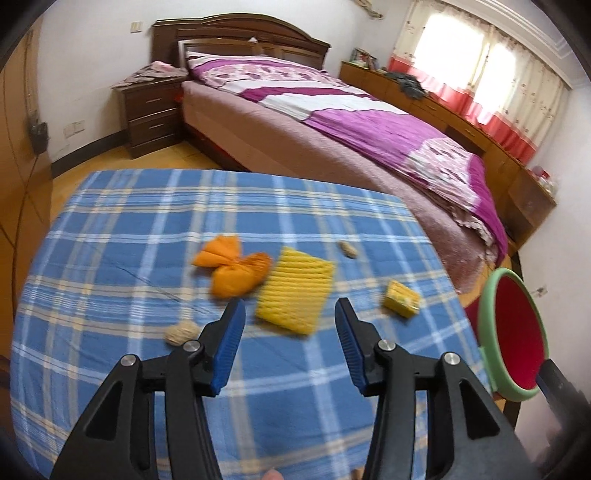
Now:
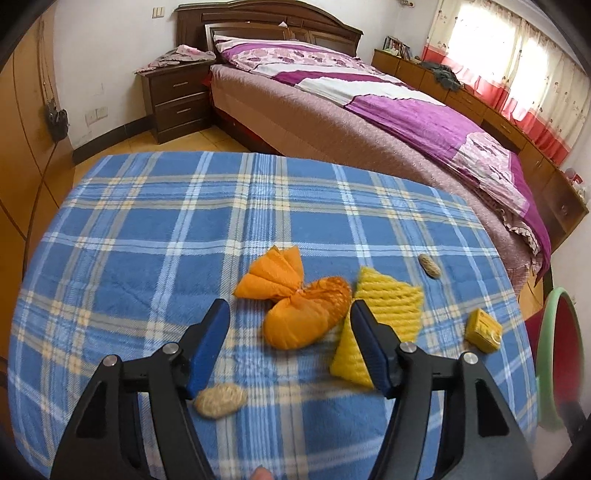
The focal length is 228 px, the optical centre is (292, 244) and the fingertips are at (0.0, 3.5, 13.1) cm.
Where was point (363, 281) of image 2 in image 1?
[282, 255]
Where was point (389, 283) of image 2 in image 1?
[304, 257]
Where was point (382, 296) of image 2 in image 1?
[297, 266]
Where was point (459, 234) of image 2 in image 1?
[385, 225]
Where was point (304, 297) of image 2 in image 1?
[238, 264]
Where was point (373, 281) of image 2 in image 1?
[290, 255]
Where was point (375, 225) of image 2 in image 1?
[303, 220]
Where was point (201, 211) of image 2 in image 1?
[173, 213]
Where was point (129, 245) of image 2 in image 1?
[121, 238]
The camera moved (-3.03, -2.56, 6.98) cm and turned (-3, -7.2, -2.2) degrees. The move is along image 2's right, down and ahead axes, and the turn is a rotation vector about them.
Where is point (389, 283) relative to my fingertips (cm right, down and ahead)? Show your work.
In image 1: (304, 257)
Lens distortion: too large to triangulate
Depth by eye ≈ 14.9 cm
Right of the camera ≈ 6.8 cm
Down from the camera ≈ 2.8 cm
From the fingertips = (right, down, depth) - fingertips = (6.8, 2.8, 14.9) - (0.0, 3.5, 13.1) = (6.8, -0.7, 1.8) cm
Is that point where the fingertips would close? no
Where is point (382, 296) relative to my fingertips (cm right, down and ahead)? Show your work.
In image 1: (297, 266)
Lens distortion: too large to triangulate
Depth by eye ≈ 14.4 cm
Right of the camera ≈ 6.1 cm
Down from the camera ≈ 3.6 cm
From the fingertips = (right, down, depth) - fingertips = (6.1, 3.6, 14.4) - (0.0, 3.5, 13.1) = (6.1, 0.1, 1.3) cm
Is that point where the fingertips would close? no
